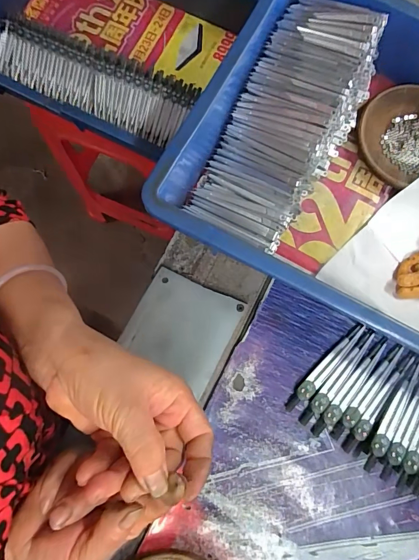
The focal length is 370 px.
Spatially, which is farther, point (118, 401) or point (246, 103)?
point (246, 103)

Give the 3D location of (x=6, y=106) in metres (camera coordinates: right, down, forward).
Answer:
(-0.569, -0.492, 1.087)

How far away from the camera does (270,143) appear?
13.51 inches

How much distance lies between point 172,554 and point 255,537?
0.072 metres

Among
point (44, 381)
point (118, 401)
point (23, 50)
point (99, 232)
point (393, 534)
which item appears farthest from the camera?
point (99, 232)

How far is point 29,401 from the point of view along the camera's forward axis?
253 millimetres

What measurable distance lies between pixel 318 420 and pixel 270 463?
0.059 m

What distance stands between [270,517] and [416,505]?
0.132 m

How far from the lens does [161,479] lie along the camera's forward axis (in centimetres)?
23.4

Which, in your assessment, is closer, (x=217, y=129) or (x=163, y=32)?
(x=217, y=129)

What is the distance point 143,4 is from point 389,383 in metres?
0.670

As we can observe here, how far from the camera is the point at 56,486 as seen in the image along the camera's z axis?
0.865 ft

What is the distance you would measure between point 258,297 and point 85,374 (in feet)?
0.596

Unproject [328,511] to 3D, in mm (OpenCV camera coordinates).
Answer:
(108, 207, 324)

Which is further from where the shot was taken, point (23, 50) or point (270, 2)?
point (23, 50)

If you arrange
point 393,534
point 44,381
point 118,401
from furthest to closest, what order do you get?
1. point 393,534
2. point 44,381
3. point 118,401

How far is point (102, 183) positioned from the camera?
1.071 m

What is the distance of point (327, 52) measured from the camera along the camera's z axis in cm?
32.5

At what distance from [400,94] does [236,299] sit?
0.904 ft

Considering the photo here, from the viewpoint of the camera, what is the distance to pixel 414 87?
369mm

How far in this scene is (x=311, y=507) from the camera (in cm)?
32.6

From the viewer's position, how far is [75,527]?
255 mm

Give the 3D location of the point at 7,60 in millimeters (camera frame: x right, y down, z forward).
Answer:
(-304, -334, 585)
